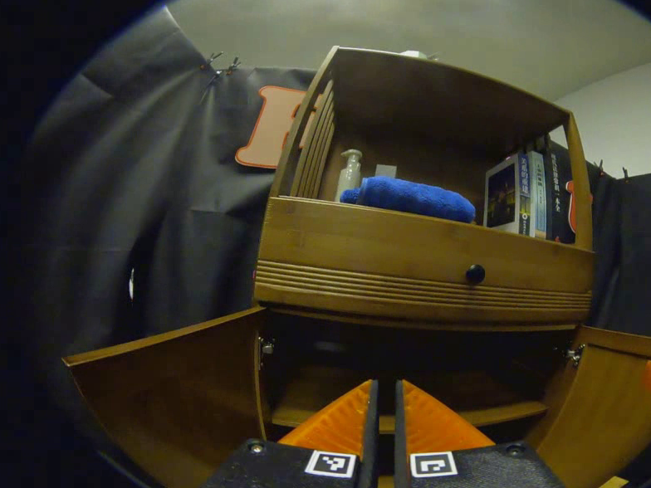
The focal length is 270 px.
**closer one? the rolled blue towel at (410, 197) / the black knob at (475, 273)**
The black knob sits closer.

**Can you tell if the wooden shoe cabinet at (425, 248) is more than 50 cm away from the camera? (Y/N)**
N

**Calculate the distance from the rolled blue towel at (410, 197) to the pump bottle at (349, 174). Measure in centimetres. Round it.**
My estimate is 25 cm.

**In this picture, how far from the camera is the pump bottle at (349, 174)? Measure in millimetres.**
It's roughly 553 mm from the lens.

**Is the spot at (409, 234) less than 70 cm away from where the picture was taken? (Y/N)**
Y

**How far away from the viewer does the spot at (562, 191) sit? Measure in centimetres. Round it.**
It's roughly 38 cm from the lens.

